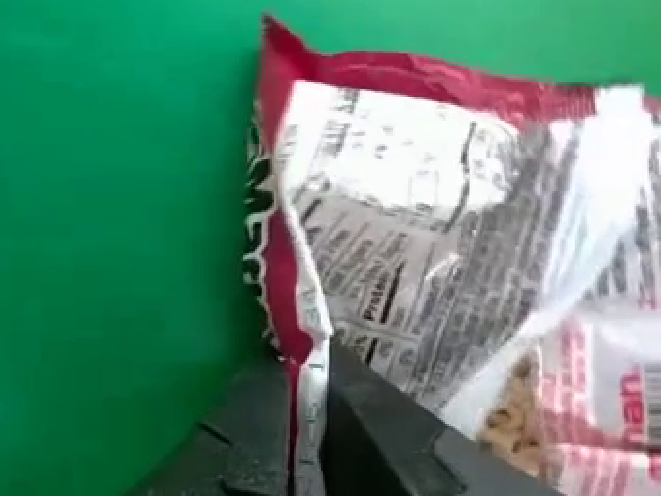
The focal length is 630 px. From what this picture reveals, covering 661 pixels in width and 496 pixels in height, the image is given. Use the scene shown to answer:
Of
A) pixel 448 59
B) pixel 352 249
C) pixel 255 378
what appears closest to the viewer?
pixel 255 378

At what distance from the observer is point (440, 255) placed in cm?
11.9

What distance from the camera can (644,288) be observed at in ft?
0.425

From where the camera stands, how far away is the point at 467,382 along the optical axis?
4.55 inches

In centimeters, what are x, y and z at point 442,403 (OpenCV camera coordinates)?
(1.9, 2.7, 11.3)

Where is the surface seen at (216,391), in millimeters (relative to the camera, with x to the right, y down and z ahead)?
(-20, 25, 109)

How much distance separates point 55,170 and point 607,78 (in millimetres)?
119

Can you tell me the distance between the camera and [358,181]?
117mm

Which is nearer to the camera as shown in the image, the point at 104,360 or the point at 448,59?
the point at 104,360

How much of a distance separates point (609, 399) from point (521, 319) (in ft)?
0.073

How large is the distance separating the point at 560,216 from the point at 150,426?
8.4cm

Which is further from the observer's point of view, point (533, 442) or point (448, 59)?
point (448, 59)

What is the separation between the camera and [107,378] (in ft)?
0.338

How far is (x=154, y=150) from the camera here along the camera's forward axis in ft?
0.371

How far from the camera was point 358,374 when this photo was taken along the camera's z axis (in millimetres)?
95

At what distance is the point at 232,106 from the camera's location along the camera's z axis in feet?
0.393

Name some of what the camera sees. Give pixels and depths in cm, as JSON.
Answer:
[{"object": "crinkly red-and-silver plastic ramen packet", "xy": [551, 296], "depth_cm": 12.3}]

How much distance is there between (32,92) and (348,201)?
2.30 inches
